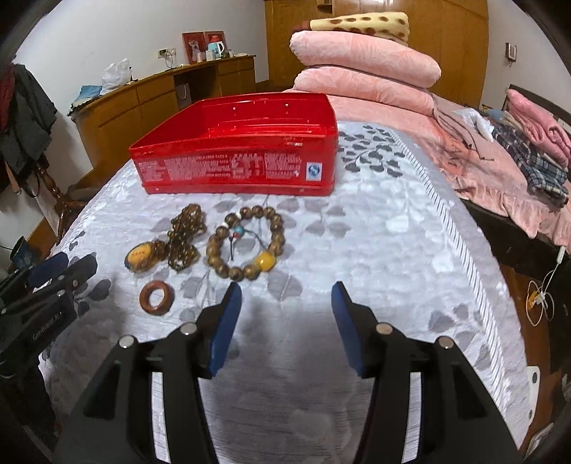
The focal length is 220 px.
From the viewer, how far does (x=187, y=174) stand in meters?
0.22

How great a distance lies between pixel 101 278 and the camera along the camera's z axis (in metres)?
0.16

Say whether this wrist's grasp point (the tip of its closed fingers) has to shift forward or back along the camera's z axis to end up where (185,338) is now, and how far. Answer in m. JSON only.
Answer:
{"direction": "back", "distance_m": 0.061}

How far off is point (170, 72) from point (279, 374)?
2.03 meters

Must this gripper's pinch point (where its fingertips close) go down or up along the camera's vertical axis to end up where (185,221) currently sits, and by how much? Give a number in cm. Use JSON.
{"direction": "up", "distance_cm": 4.9}

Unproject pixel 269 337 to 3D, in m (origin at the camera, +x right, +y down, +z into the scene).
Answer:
(-0.012, 0.067, 0.132)

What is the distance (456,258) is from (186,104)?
2.16 meters

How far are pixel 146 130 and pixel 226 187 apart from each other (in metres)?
1.64

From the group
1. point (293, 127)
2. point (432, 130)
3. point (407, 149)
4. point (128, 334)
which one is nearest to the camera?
point (128, 334)

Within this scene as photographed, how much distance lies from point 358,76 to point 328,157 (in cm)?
80.9

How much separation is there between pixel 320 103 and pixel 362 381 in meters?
0.40

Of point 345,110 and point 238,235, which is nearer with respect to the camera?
point 238,235

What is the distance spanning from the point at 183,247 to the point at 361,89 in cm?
91.7

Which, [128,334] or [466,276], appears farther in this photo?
[466,276]

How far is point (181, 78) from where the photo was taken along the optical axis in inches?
59.93

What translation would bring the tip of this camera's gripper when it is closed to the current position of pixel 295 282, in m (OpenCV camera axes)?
(0.005, -0.001, 0.031)

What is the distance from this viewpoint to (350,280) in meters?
0.16

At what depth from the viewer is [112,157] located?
3.601ft

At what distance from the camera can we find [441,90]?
2009 mm

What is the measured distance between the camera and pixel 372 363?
0.205 ft

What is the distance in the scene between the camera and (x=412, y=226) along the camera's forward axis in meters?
0.20

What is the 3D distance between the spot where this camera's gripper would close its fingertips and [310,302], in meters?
0.03

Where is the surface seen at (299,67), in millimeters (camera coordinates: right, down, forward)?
(212, -2877, 2981)

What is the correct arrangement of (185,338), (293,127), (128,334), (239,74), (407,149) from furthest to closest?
(239,74)
(293,127)
(407,149)
(128,334)
(185,338)

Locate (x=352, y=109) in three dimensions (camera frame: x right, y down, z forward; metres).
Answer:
(0.240, -0.461, 0.690)

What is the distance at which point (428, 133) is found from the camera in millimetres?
594

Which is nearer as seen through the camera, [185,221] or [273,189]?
[185,221]
